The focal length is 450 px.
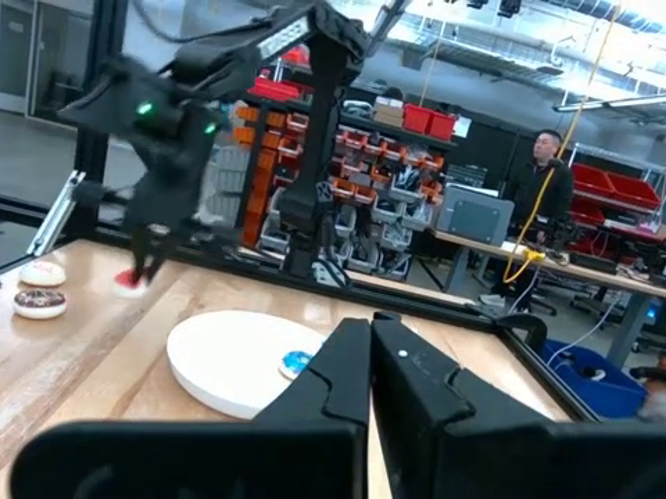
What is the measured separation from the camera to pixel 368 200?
86.76 inches

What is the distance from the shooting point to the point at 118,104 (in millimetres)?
392

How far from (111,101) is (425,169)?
77.37 inches

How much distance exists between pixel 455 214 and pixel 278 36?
1.834 m

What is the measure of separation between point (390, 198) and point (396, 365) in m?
2.193

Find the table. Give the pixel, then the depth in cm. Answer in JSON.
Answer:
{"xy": [86, 368], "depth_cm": 40.7}

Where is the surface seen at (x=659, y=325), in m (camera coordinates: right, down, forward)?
(2.441, 0.566, 3.360)

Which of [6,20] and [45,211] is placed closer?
[45,211]

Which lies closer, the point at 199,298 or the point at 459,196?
the point at 199,298

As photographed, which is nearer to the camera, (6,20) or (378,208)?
(378,208)

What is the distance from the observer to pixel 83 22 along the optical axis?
4422 millimetres

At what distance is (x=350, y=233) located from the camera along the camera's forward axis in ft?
7.172

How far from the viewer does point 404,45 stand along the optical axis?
185.38 inches

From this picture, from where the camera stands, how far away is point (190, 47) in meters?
0.464

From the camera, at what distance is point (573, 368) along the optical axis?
2546 millimetres

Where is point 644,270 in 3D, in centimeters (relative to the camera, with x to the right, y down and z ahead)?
(202.3, 14.0, 292.4)

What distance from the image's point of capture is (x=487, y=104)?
4790 mm

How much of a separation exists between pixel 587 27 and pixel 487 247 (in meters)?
3.456
